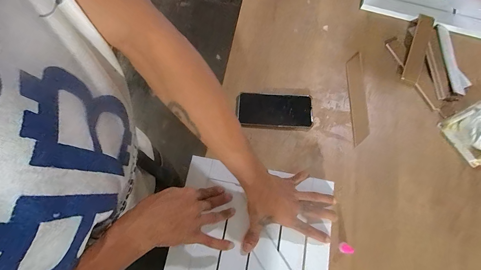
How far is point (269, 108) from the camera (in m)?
0.531
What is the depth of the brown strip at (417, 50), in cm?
59.3
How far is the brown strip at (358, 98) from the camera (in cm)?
56.2
